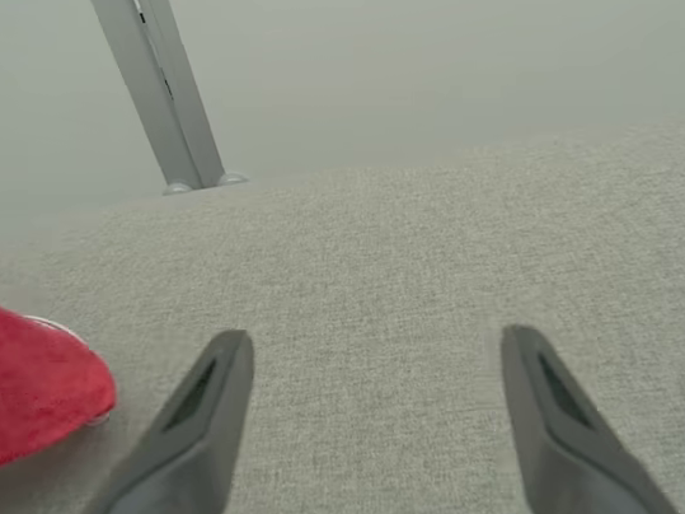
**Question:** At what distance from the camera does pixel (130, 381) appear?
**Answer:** Roughly 25 centimeters from the viewpoint.

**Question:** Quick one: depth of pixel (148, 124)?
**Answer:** About 70 centimeters.

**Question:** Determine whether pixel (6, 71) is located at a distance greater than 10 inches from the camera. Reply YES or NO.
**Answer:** YES.

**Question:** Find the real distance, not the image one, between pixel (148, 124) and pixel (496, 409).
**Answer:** Somewhere around 59 centimeters.

